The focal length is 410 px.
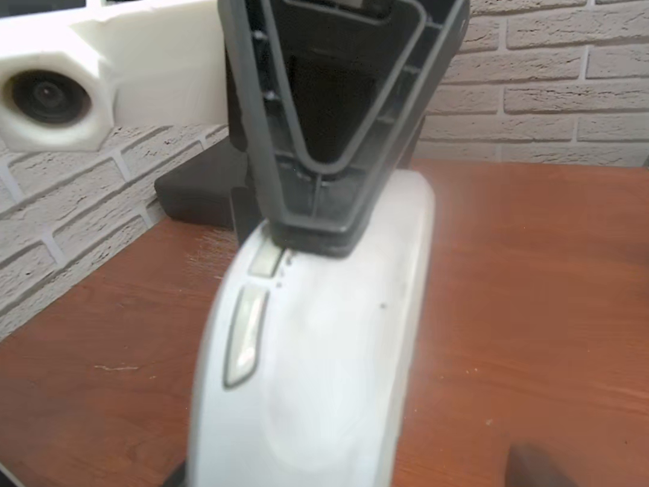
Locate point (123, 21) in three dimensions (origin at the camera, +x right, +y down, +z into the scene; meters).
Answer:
(-0.065, -0.068, 0.138)

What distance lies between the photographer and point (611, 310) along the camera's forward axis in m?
0.36

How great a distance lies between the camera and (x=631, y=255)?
0.41m

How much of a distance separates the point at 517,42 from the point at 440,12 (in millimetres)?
562

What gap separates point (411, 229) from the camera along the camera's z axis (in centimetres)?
8.7

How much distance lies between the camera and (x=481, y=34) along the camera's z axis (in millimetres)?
576

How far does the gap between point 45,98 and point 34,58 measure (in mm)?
15

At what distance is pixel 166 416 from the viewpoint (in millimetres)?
384

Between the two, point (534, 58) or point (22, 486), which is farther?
point (534, 58)

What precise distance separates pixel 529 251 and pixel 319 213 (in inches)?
17.26

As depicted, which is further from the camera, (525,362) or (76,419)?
(76,419)

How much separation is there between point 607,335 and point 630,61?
1.285 feet

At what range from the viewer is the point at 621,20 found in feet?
1.61

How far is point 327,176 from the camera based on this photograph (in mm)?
90

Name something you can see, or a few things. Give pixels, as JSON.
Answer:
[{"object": "mouse", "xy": [297, 390]}]

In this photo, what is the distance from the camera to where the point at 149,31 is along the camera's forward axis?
140 mm

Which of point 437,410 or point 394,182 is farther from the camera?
point 437,410

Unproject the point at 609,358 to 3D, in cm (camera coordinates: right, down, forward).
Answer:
(24.6, 9.2, 32.7)
